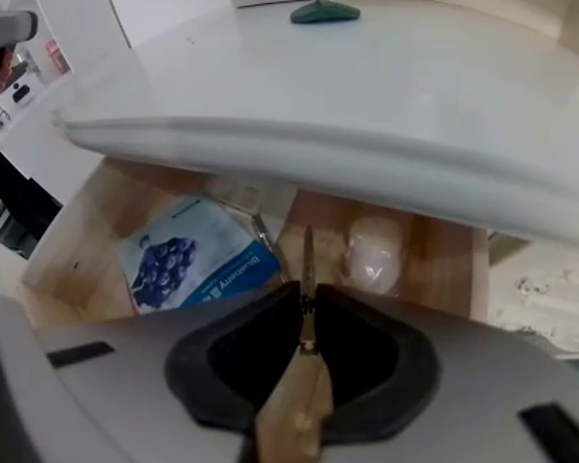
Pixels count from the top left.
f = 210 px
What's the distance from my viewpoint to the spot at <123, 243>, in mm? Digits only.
215
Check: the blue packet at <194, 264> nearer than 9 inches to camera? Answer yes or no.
Yes
